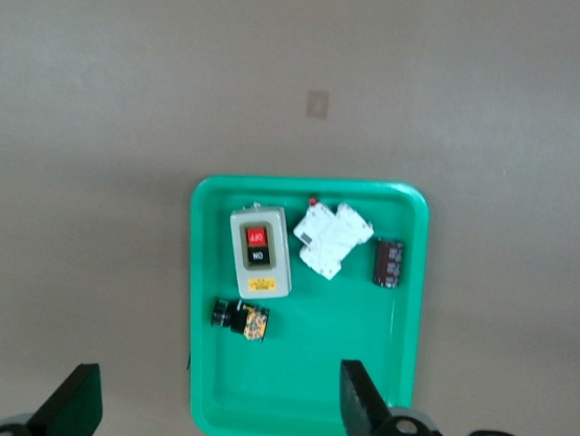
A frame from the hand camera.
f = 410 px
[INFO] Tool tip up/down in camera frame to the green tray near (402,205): up
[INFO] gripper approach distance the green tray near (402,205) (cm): 28.6
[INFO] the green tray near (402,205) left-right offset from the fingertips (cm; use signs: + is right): +17.9
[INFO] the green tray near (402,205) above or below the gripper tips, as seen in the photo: above
